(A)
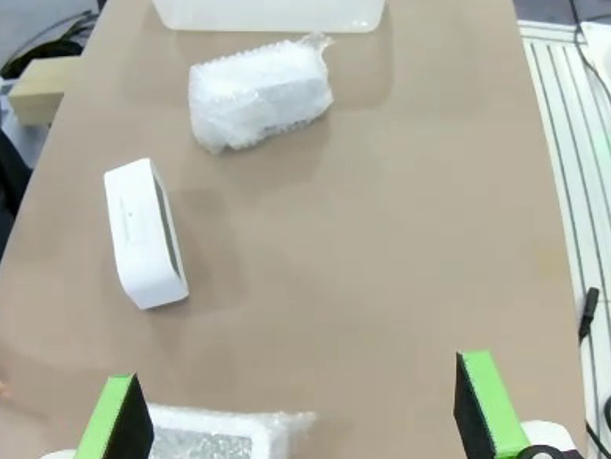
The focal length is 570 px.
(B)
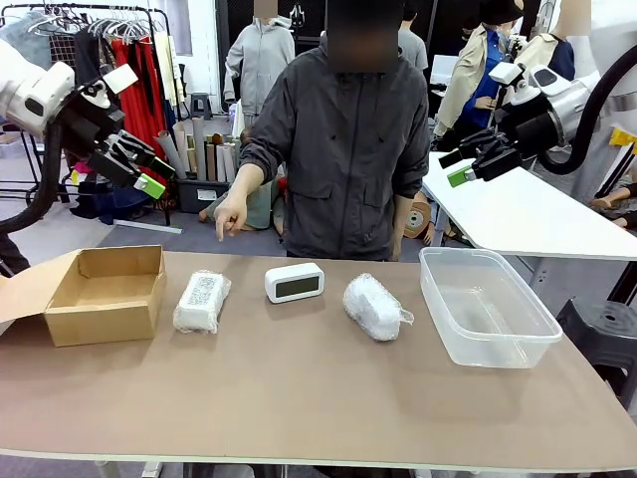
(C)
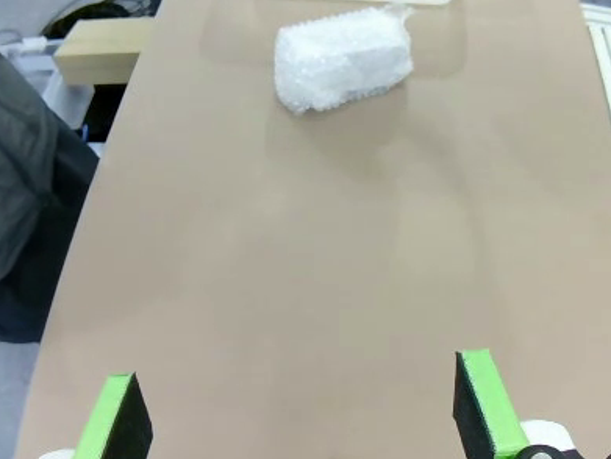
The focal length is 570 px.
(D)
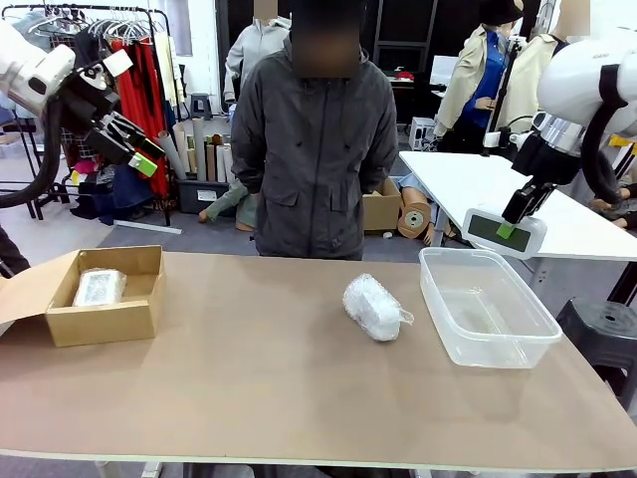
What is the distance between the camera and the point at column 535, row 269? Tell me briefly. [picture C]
53.9 cm from the camera.
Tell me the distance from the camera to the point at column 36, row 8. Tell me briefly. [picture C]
Roughly 213.3 cm.
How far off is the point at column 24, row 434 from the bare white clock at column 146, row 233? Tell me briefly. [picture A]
roughly 22.9 cm
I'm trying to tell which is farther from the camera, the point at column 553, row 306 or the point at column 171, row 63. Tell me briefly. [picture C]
The point at column 171, row 63.
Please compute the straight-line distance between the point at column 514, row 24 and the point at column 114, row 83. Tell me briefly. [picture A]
Around 54.7 cm, point to point.
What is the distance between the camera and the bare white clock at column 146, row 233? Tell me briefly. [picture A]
49.0 cm from the camera.
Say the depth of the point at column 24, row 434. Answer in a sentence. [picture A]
Its depth is about 46.7 cm.
